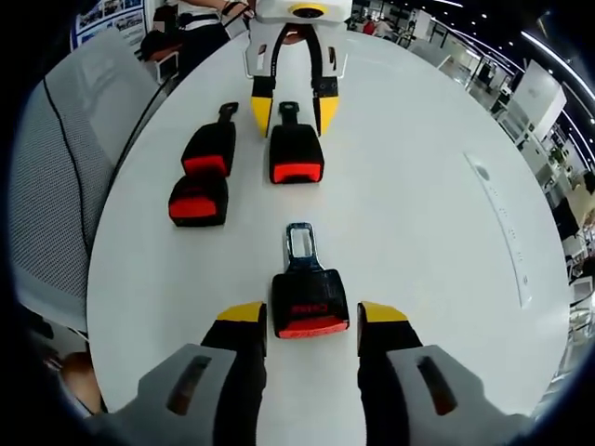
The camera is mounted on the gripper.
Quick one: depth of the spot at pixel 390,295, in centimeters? 15.2 centimeters
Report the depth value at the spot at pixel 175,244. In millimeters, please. 154 millimeters
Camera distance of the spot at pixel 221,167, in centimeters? 17.6 centimeters
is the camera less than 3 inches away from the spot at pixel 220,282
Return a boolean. false
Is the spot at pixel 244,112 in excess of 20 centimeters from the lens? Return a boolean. true
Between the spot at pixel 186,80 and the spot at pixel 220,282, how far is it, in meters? 0.500 meters
